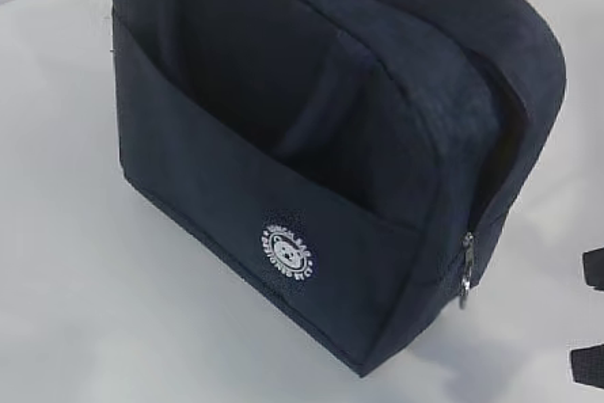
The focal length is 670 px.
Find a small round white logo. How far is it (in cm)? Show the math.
Position in the image: (285, 250)
Edges: (264, 229), (310, 275)
Size in pixels = sqrt((310 - 264)**2 + (275 - 229)**2) = 65 px
Physical size ~ 3.5 cm
Distance = focal length * physical size / size in pixels = 670 * 3.5 / 65 = 36.1 cm
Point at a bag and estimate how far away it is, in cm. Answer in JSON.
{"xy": [345, 140], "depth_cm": 28.7}
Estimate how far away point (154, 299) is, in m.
0.415
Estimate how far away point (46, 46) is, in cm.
49.9
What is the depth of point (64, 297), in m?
0.408
